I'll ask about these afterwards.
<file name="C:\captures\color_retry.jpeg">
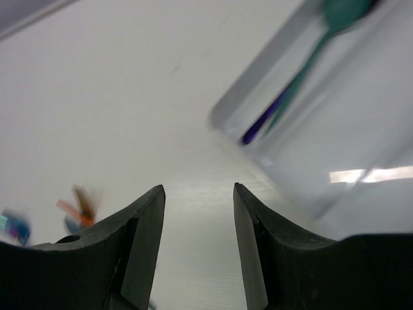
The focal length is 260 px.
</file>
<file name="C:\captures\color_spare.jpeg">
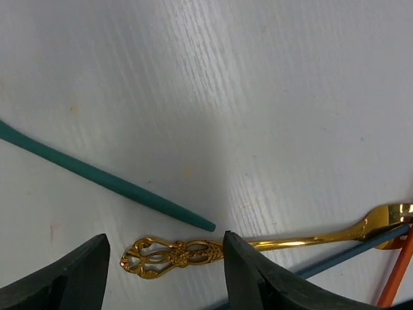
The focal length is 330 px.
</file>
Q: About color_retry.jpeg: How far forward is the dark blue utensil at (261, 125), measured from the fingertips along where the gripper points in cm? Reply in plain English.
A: I'd say 11.7 centimetres.
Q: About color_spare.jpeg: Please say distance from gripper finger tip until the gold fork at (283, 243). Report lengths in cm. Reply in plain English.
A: About 7.4 centimetres.
